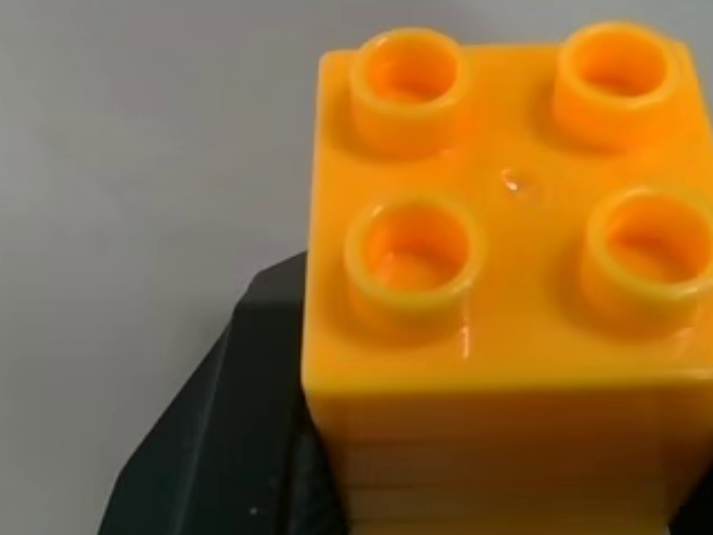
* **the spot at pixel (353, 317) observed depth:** 6.7cm
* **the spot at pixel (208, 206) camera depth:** 11.8cm
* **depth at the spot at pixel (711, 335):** 6.4cm
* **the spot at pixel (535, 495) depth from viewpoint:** 7.8cm
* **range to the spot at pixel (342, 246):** 7.0cm
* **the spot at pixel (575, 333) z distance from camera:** 6.4cm
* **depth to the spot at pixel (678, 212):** 6.5cm
